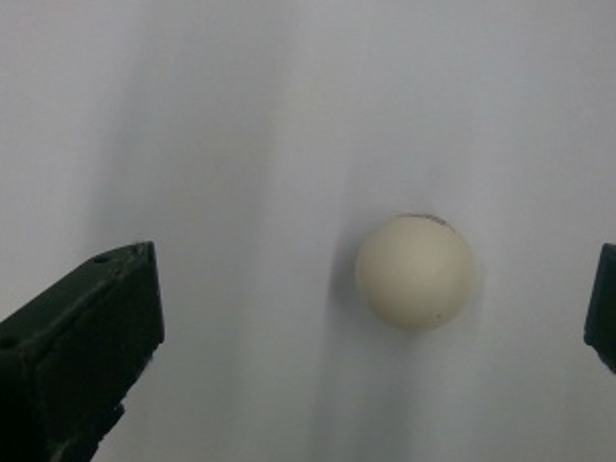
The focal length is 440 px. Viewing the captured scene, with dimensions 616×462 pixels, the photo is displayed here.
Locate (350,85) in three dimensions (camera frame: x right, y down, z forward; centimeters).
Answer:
(1.7, -5.9, 17.6)

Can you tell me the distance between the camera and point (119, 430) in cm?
18.1

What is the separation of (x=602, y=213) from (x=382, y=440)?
0.12 meters

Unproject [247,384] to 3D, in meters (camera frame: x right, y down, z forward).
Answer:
(-0.024, 0.061, 0.173)

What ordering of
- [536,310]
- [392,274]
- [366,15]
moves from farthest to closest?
[366,15], [536,310], [392,274]

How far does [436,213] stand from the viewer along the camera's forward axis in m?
0.17

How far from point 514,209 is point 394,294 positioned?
67mm

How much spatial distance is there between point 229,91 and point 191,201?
49mm

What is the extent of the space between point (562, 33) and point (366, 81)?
7.9 centimetres

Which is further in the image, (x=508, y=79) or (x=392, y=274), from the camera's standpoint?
(x=508, y=79)

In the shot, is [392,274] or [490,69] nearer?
[392,274]

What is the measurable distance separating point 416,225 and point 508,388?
75mm

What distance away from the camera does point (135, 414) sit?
7.11 inches

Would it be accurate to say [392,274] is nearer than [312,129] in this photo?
Yes

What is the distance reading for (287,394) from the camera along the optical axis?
0.17 metres

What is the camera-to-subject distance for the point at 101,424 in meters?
0.07

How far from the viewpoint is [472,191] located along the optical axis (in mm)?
164

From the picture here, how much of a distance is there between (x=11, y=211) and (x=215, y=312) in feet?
0.34

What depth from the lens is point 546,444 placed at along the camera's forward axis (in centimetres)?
15.2

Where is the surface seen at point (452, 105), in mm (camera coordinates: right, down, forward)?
(57, -50, 168)

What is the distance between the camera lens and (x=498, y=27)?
0.549 ft

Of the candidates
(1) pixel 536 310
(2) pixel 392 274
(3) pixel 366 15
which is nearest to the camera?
(2) pixel 392 274

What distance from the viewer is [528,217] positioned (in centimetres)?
16.0
